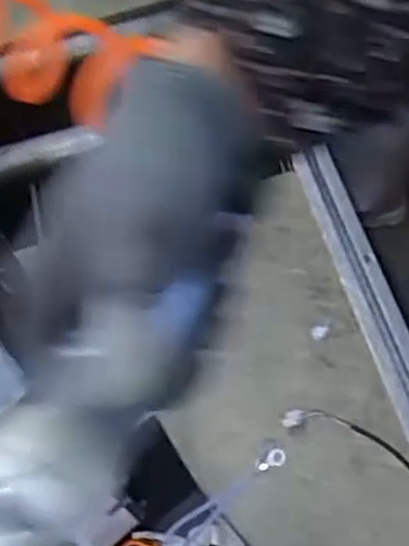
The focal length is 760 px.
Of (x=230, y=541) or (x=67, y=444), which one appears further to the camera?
(x=230, y=541)

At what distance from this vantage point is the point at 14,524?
214mm

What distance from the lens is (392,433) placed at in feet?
2.051

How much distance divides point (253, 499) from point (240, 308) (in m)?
0.353

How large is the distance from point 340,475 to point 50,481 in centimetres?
43.6

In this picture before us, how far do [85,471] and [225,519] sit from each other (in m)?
0.404

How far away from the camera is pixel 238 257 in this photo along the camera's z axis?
294mm

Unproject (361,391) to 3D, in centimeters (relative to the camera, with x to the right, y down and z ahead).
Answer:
(13.7, 10.3, 65.1)

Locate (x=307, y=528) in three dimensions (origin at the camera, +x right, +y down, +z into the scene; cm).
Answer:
(8.2, 20.3, 59.5)

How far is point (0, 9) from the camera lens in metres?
0.466

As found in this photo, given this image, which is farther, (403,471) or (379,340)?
(379,340)

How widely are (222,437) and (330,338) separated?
0.442 ft

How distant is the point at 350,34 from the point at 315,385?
1.347 ft

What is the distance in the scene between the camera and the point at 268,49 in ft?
0.891

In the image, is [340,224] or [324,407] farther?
[340,224]

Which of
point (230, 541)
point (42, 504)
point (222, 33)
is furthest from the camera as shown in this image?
point (230, 541)

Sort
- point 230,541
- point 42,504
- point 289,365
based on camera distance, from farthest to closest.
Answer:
point 289,365 > point 230,541 > point 42,504

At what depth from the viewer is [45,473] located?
0.722ft

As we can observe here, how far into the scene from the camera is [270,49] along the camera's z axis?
27.2 centimetres

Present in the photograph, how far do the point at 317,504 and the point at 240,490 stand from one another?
0.063 meters

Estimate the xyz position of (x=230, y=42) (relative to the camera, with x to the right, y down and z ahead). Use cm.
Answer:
(0.9, -8.0, 26.7)

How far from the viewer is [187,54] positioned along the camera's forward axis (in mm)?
274

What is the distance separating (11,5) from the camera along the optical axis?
0.464 meters
